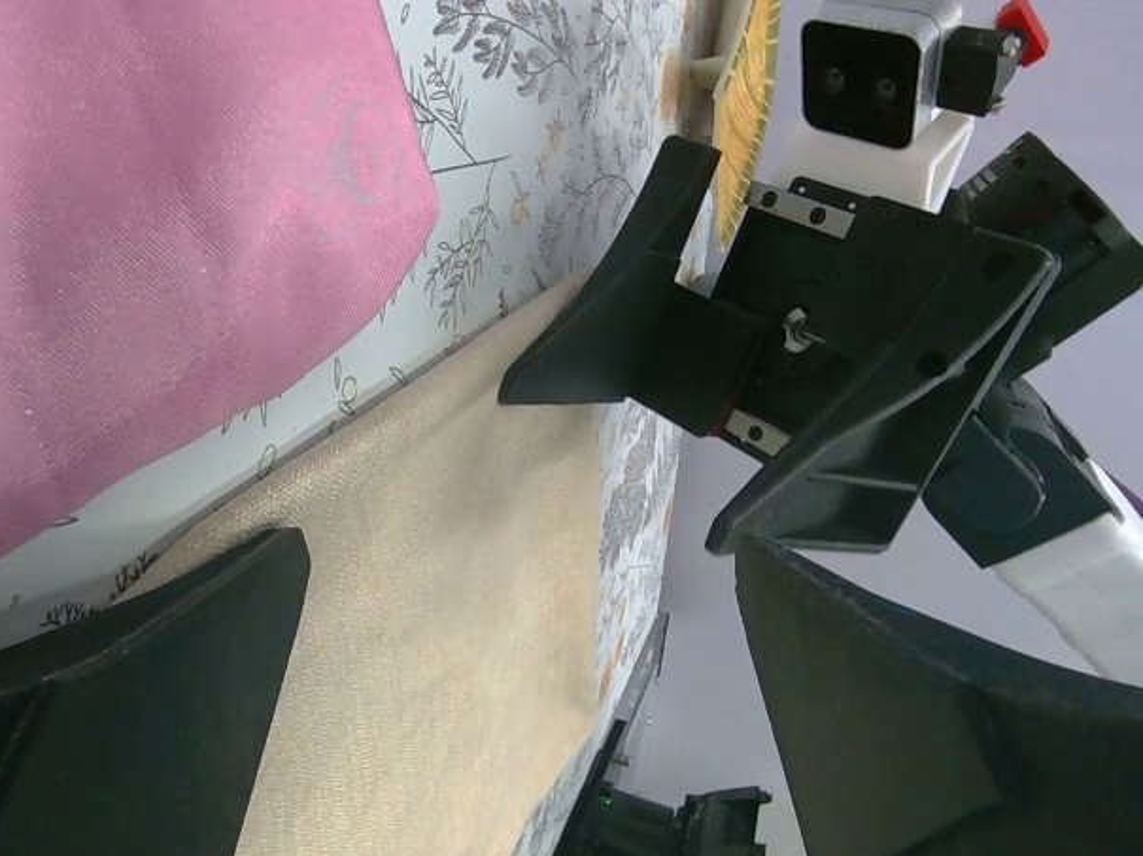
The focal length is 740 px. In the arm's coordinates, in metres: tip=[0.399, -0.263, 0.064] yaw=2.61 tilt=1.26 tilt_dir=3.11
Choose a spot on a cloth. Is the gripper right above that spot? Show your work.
Cloth: pixel (184, 189)
Going straight down, the gripper lands at: (323, 513)
Gap right in the image: about -0.049 m
Gap up in the image: about 0.070 m
Image right, in the arm's axes = (cos(yaw), sin(yaw)) = (cos(2.61), sin(2.61)) = (-0.862, 0.507)
Image up, in the arm's axes = (-sin(yaw), cos(yaw)) = (-0.507, -0.862)
Move = gap right * image right + gap up * image up = -0.049 * (-0.862, 0.507) + 0.070 * (-0.507, -0.862) = (0.007, -0.085) m
New position = tip + move = (0.399, -0.263) + (0.007, -0.085) = (0.406, -0.348) m
Length of the move = sqrt(0.007^2 + (-0.085)^2) = 0.085 m
Lined up (within 0.02 m)? 0.085 >= 0.02, so no
